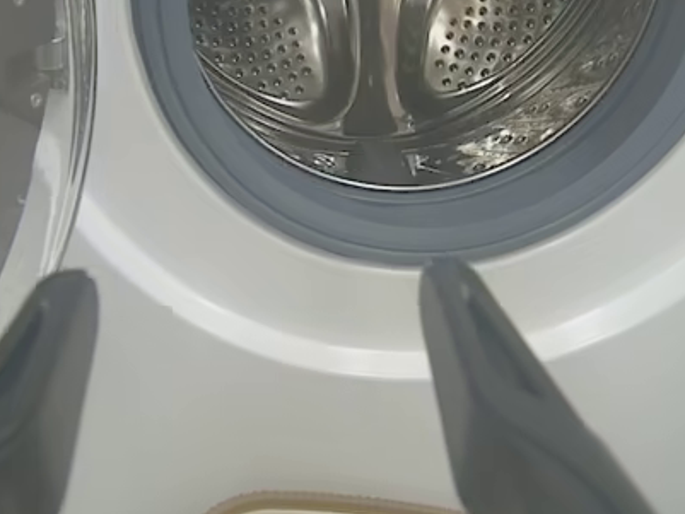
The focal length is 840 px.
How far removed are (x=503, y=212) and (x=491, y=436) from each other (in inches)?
18.02

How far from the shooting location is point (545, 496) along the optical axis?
7.4 cm

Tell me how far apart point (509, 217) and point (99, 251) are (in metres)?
0.25

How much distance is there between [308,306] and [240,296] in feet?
0.15

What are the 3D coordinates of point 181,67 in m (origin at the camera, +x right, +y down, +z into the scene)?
(-0.089, -0.104, 0.454)

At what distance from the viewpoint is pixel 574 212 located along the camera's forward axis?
527 millimetres

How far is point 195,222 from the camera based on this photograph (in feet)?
1.67

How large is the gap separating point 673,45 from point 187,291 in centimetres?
32.1

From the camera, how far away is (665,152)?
510 mm

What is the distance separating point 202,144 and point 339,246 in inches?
4.27

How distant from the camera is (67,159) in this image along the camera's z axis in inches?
11.58

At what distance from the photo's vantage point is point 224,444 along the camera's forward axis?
586 mm

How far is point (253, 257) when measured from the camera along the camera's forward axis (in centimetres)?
52.5

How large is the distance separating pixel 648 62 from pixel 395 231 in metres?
0.18

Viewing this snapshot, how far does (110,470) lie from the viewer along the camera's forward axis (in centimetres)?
59.1

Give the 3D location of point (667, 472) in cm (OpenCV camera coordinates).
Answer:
(23.1, 15.4, 63.4)

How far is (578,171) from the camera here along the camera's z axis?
1.711ft

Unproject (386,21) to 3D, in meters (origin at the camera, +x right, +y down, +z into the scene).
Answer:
(0.040, -0.224, 0.796)
